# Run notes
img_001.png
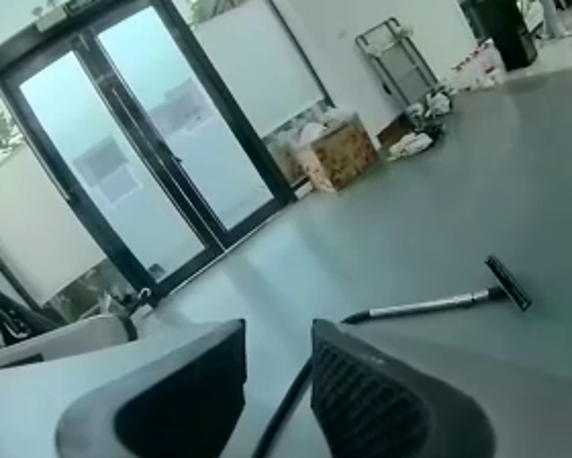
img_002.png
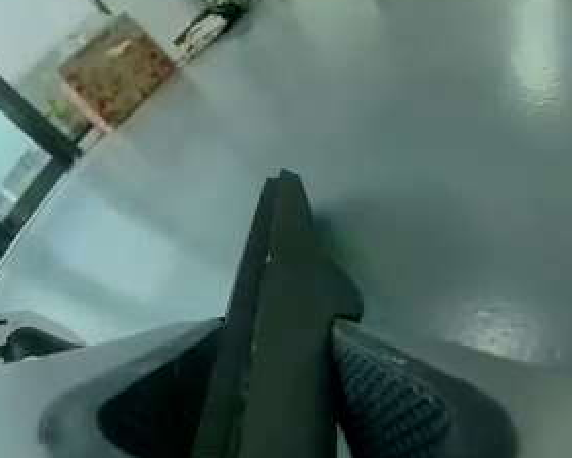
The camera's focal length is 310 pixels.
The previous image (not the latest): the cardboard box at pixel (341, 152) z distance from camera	2.62 m
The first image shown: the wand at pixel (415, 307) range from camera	1.21 m
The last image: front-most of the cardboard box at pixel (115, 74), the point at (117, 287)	the point at (117, 287)
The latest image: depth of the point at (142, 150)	0.79 m
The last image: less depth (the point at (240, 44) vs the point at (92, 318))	the point at (92, 318)
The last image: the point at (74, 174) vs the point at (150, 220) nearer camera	the point at (150, 220)
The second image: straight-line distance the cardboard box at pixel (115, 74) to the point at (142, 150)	1.20 m
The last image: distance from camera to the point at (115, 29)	1.46 m
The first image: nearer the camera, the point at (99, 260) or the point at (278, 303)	the point at (278, 303)
